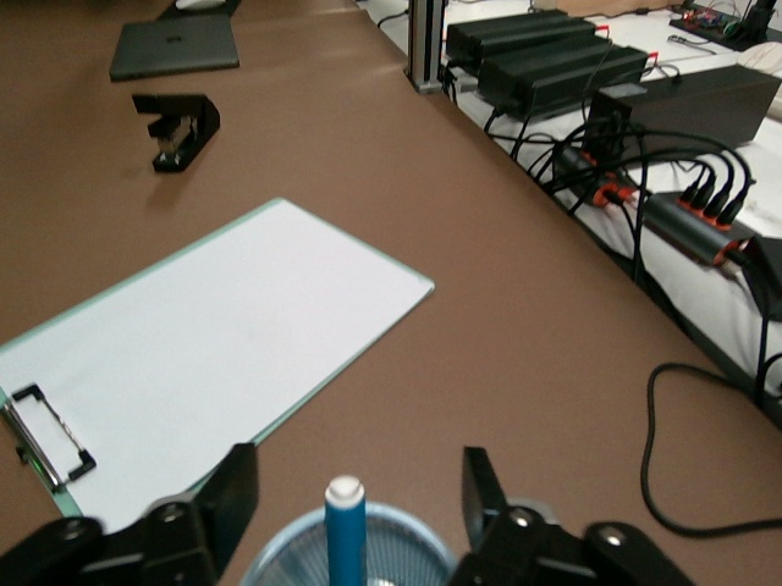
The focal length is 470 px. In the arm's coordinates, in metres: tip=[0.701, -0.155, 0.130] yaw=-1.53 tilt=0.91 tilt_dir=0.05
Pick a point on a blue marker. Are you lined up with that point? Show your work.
Blue marker: at (347, 536)
Going straight down, the gripper lands at: (366, 494)
Offset right in the image ≈ -0.007 m
Offset up in the image ≈ -0.013 m
Image right, in the arm's axes = (cos(yaw), sin(yaw)) = (cos(-1.53), sin(-1.53)) = (0.041, -0.999)
Image up, in the arm's axes = (-sin(yaw), cos(yaw)) = (0.999, 0.041)
Move = offset right · image right + offset up · image up = -0.007 · (0.041, -0.999) + (-0.013) · (0.999, 0.041) = (-0.013, 0.006) m
Goal = tip + move = (0.701, -0.155) + (-0.013, 0.006) = (0.688, -0.149) m
Length of the move = √((-0.013)² + 0.006²) = 0.014 m
Lined up (within 0.02 m)? 0.014 < 0.02, so yes
